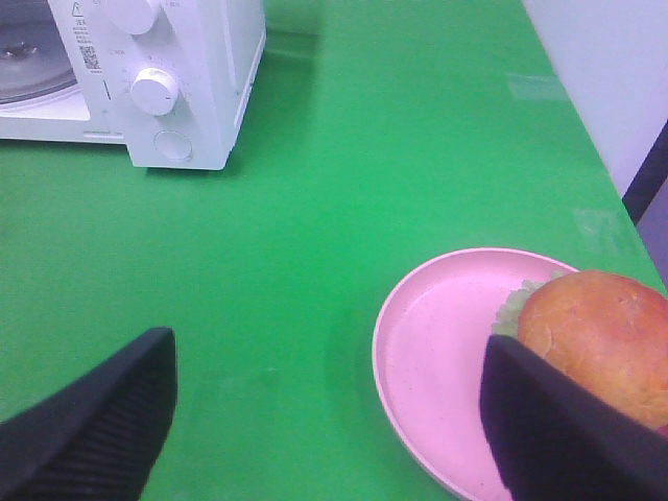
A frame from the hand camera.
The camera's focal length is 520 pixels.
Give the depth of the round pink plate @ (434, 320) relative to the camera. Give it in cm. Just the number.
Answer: 41
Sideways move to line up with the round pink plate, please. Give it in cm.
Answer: 9 right
